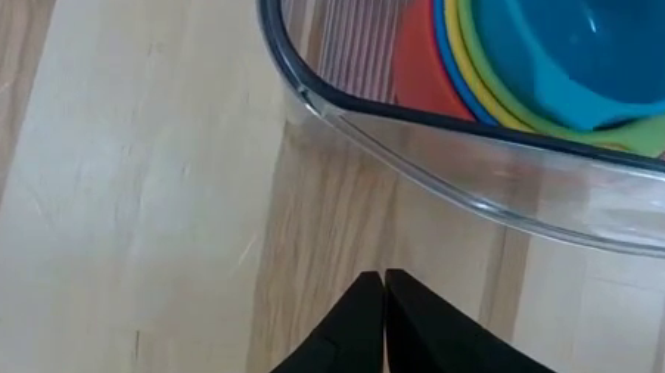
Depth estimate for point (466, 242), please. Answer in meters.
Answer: 0.188 m.
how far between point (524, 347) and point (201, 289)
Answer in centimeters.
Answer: 12.8 cm.
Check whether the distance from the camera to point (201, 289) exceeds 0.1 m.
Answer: Yes.
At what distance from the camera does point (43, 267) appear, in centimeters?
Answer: 16.2 cm.
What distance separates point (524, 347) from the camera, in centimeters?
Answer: 18.8 cm.
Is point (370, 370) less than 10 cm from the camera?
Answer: Yes.
